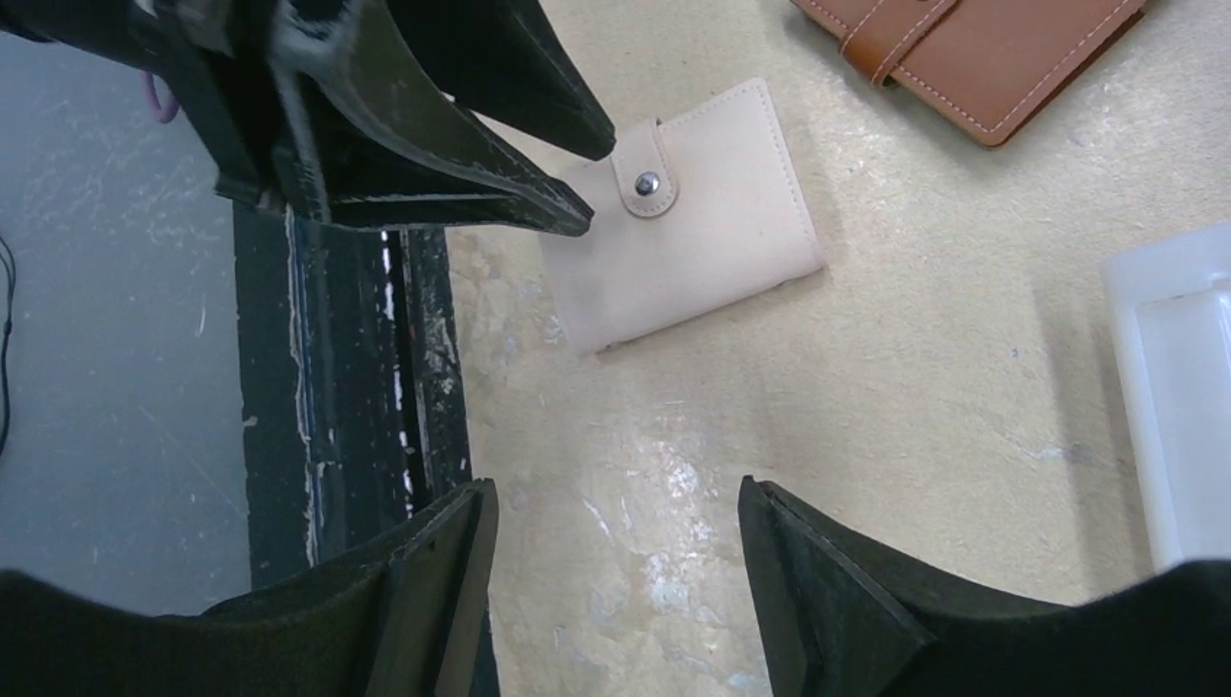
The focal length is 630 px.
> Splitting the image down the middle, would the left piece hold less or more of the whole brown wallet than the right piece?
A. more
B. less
B
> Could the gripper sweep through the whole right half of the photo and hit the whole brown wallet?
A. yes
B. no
A
